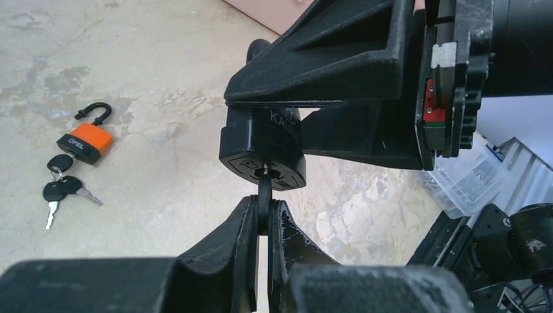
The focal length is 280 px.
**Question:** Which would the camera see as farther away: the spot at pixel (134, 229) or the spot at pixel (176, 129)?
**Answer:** the spot at pixel (176, 129)

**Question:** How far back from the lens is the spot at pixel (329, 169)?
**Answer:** 43.2 centimetres

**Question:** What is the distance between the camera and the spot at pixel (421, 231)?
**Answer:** 42.0 centimetres

